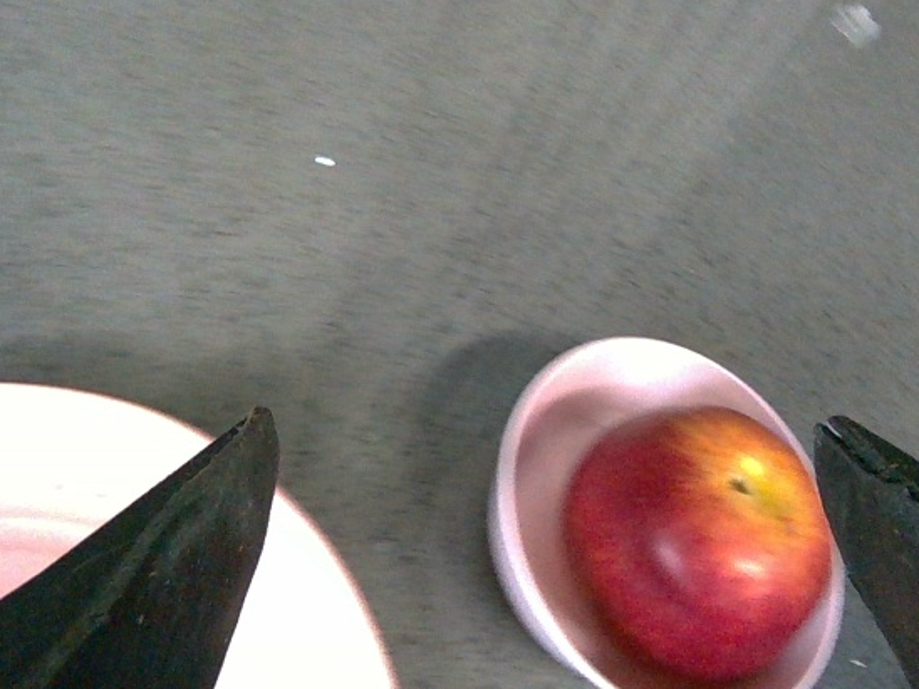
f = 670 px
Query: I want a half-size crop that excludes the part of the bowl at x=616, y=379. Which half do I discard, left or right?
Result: right
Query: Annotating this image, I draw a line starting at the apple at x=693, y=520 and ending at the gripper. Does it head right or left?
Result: left
